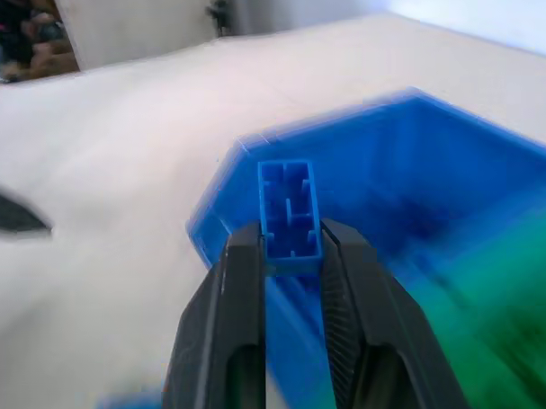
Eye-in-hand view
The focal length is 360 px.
How far are the spot at pixel (372, 212) and the blue brick at (287, 210) from each other? No need to be exact. Don't use digits. Answer: eighteen centimetres
Hey, which is nearer the camera, the spot at pixel (373, 107) or the spot at pixel (382, 300)? Answer: the spot at pixel (382, 300)
depth of the spot at pixel (281, 254)
No need to be exact. Don't use digits. Answer: nine centimetres
